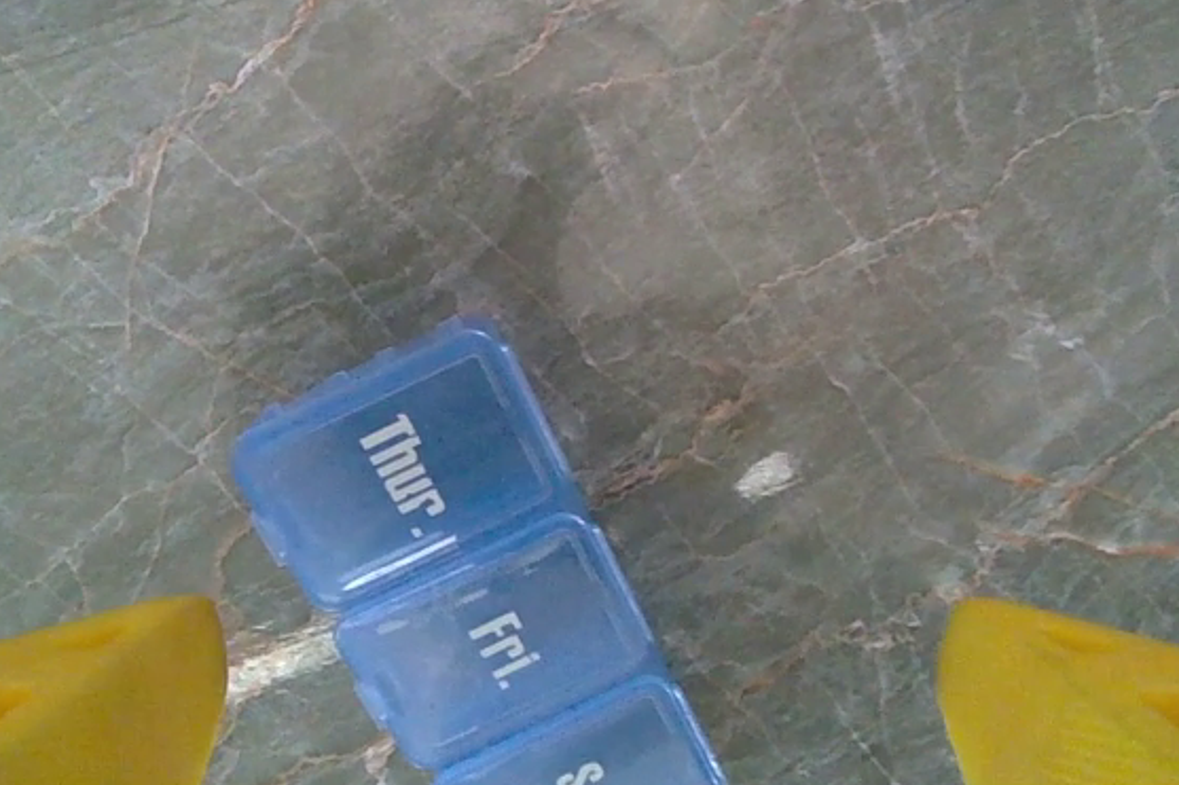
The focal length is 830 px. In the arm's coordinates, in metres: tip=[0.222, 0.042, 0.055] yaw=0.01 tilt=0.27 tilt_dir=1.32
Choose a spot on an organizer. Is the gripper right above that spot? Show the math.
Organizer: pixel (411, 487)
Spot straight below the gripper: (573, 548)
Error right in the picture: about -0.022 m
Error up in the picture: about 0.011 m
Picture right, in the arm's axes = (cos(yaw), sin(yaw)) = (cos(0.01), sin(0.01)) = (1.000, 0.010)
Picture up, in the arm's axes = (-sin(yaw), cos(yaw)) = (-0.010, 1.000)
Move = error right * picture right + error up * picture up = -0.022 * (1.000, 0.010) + 0.011 * (-0.010, 1.000) = (-0.022, 0.011) m
New position = tip + move = (0.222, 0.042) + (-0.022, 0.011) = (0.200, 0.053) m
Length of the move = sqrt((-0.022)^2 + 0.011^2) = 0.025 m
Lined up (within 0.02 m)? 0.025 >= 0.02, so no
